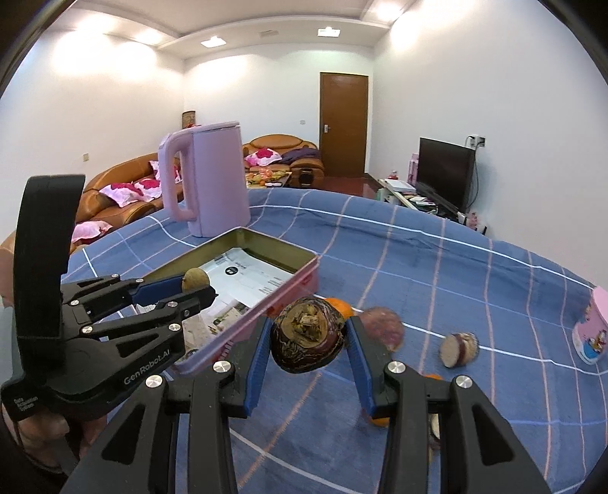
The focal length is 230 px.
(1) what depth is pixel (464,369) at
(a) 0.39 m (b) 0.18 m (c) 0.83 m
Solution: (b) 0.18 m
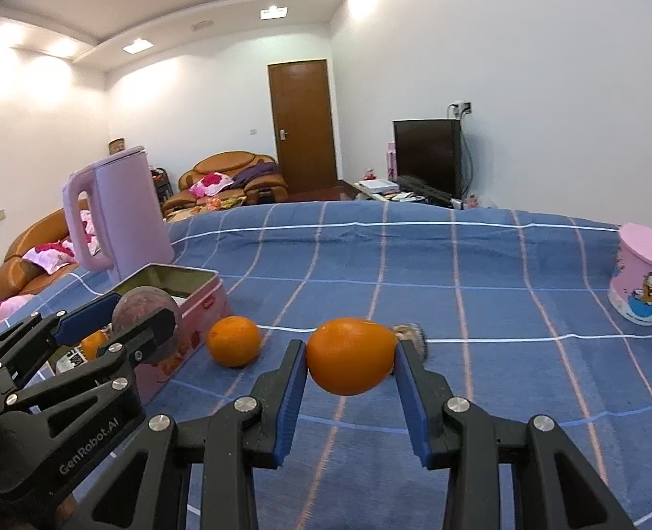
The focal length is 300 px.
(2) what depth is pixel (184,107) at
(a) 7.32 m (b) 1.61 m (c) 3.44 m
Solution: (c) 3.44 m
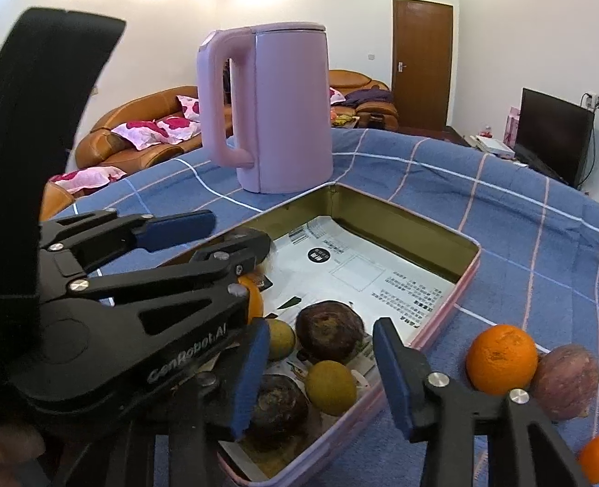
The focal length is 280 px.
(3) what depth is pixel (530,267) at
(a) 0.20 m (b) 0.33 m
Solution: (a) 0.20 m
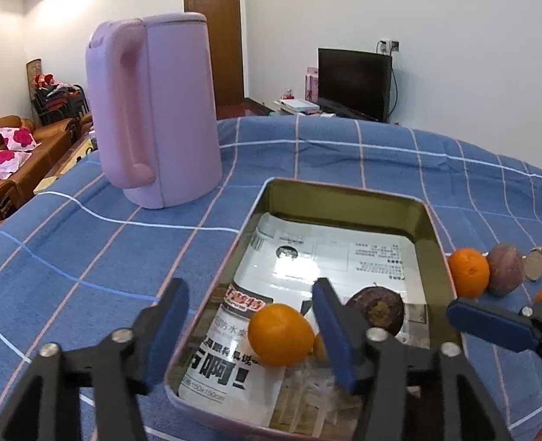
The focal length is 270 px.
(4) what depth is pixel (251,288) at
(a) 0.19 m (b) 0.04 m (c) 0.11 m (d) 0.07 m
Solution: (a) 0.19 m
